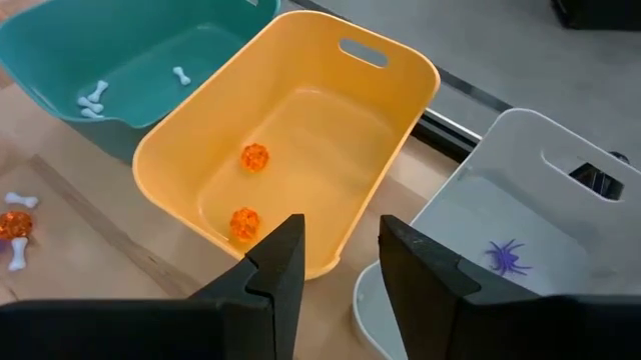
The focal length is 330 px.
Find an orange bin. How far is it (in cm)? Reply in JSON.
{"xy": [299, 130], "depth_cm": 30.4}
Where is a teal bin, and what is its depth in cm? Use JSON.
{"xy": [131, 60], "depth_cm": 33.9}
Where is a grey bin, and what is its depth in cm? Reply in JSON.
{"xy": [521, 200], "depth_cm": 27.5}
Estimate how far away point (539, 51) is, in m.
1.683
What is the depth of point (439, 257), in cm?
7.5
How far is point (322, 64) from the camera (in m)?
0.304
